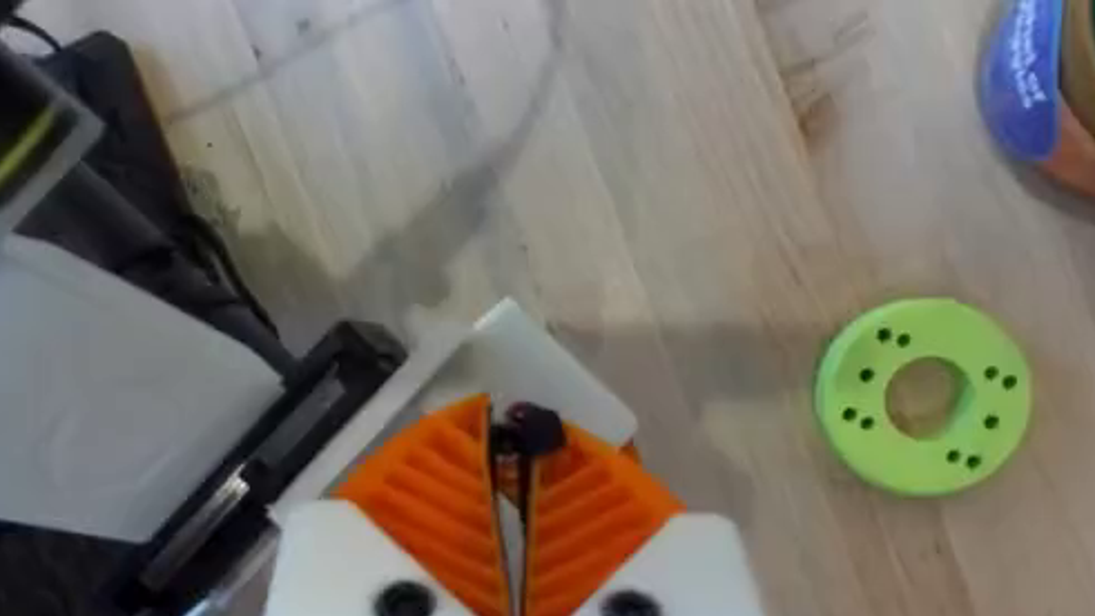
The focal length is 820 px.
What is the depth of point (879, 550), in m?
0.387
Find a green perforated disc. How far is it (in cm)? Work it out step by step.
Pixel: (922, 396)
Edges: (850, 322), (995, 467)
Span in the image = sqrt((995 - 850)^2 + (467 - 322)^2) = 205 px
Real span ≈ 9.0 cm
Depth = focal length * real span / span in the image = 820 * 9.0 / 205 = 36.0 cm
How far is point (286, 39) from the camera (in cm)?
39.9
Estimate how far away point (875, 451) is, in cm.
36.5
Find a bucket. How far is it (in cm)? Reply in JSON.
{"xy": [1082, 101], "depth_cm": 28.6}
